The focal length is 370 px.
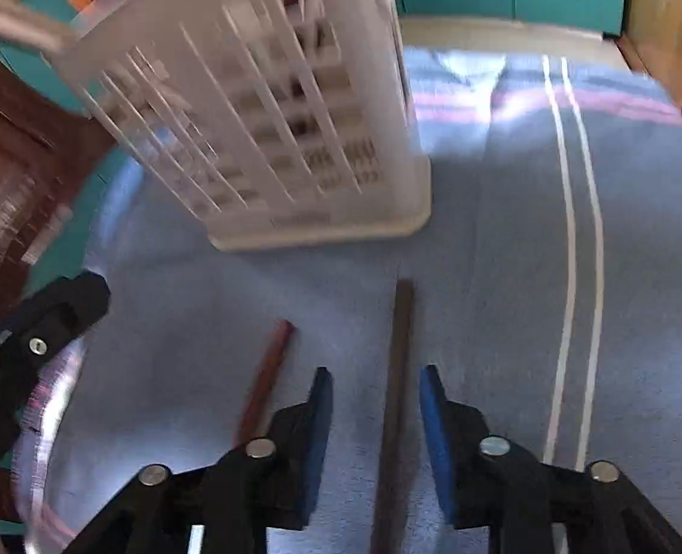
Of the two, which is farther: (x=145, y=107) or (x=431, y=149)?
(x=431, y=149)

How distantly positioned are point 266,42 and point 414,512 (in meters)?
0.17

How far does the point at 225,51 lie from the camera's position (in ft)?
0.34

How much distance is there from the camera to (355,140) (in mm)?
139

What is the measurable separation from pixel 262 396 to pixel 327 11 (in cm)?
15.3

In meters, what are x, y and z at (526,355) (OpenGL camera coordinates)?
(0.074, -0.032, -0.131)

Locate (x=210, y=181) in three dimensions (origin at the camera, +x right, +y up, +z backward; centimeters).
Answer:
(-6.5, 4.7, -17.0)

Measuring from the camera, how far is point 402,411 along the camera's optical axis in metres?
0.14

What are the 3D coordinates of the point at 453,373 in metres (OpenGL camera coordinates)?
(0.045, -0.039, -0.139)

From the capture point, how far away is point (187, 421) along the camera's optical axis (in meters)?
0.17

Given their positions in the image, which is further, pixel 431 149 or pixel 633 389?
pixel 431 149

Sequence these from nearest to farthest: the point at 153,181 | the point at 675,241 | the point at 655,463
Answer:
the point at 655,463 → the point at 675,241 → the point at 153,181

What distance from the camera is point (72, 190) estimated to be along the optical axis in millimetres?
211

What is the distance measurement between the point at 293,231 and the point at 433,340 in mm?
96

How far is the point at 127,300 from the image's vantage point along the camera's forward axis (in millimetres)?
216

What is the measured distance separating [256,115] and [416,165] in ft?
0.26

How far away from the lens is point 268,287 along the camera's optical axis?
0.19 meters

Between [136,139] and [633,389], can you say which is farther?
[136,139]

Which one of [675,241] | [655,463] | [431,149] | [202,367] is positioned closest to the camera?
[655,463]

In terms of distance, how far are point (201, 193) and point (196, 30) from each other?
3.71 inches

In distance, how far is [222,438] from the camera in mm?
156

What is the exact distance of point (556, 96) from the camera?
7.11 inches

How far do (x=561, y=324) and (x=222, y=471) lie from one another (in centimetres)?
13.4
